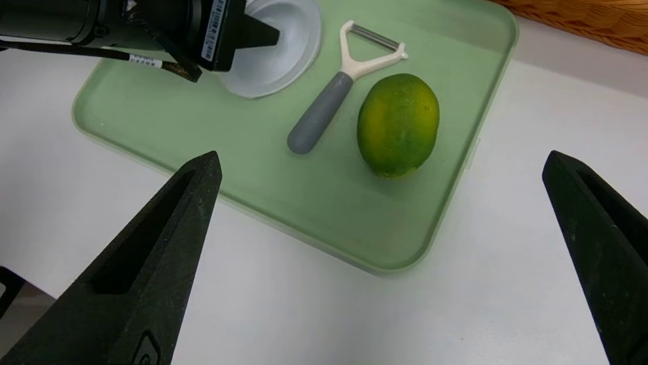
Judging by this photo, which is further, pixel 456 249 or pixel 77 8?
pixel 456 249

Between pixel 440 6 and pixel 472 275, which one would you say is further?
pixel 440 6

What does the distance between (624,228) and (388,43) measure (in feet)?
1.116

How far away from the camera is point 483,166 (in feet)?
1.150

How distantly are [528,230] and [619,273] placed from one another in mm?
267

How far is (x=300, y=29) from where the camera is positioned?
1.281ft

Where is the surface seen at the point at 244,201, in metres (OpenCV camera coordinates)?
(-0.070, 0.017, 0.381)

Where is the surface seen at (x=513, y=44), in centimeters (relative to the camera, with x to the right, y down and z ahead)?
(16.9, -12.3, 37.0)

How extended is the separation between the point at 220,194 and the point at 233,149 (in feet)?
0.146

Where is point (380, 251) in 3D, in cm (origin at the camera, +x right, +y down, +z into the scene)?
(4.7, 5.6, 34.3)

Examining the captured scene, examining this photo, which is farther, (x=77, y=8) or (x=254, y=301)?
(x=254, y=301)

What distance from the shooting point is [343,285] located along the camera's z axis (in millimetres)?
342

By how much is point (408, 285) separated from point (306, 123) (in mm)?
161

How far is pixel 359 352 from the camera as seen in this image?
1.061 feet

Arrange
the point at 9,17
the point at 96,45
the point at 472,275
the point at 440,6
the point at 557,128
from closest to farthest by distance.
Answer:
the point at 9,17 < the point at 96,45 < the point at 472,275 < the point at 557,128 < the point at 440,6

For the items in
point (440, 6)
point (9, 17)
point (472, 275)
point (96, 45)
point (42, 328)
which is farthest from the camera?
point (440, 6)

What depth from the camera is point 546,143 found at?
34.6 cm

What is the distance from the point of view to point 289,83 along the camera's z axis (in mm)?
407

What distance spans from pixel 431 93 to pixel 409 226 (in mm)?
108

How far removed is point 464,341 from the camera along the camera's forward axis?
0.311 m

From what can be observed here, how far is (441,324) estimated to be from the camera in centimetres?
31.8

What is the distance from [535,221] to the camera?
328 millimetres

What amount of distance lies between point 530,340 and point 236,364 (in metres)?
0.226
